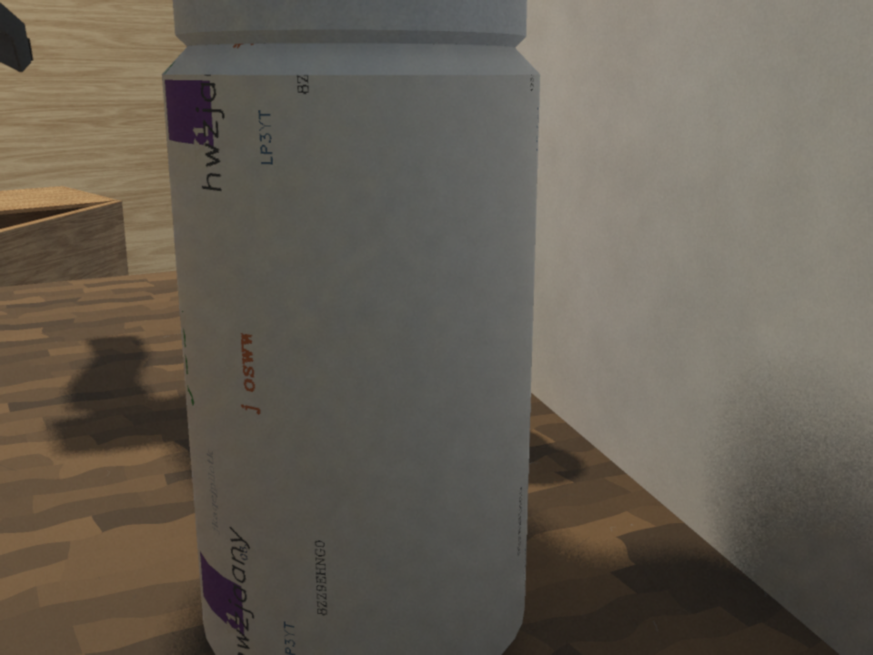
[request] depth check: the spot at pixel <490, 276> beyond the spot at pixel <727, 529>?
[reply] Nope
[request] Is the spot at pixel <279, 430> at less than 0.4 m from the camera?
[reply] Yep
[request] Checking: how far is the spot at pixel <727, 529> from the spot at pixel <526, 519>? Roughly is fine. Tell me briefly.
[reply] Close to 0.07 m.
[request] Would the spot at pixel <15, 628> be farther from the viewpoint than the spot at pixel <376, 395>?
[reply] Yep
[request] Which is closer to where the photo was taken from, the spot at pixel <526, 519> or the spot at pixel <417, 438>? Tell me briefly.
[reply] Should be the spot at pixel <417, 438>.
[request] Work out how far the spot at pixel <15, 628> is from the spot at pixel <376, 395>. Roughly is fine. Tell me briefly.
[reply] About 0.12 m, straight-line.
